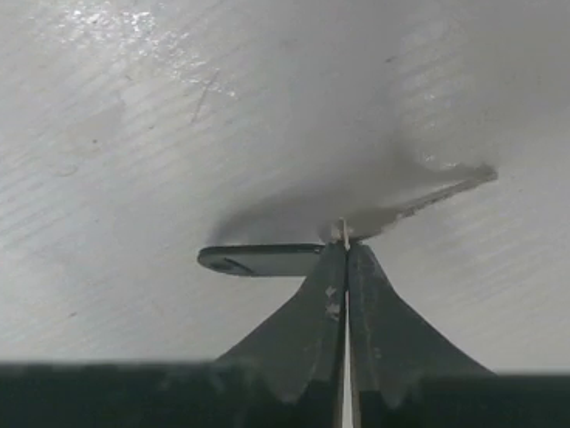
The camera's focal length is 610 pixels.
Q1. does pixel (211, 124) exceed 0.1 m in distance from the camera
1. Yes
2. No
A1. 1.

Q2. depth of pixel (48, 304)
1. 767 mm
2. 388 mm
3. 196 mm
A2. 3.

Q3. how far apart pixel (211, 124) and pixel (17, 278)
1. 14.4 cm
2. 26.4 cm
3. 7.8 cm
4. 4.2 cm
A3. 3.

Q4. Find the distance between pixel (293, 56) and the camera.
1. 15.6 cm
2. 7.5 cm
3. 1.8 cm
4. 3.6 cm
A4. 1.

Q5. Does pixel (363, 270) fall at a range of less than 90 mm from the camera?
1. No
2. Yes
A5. 1.

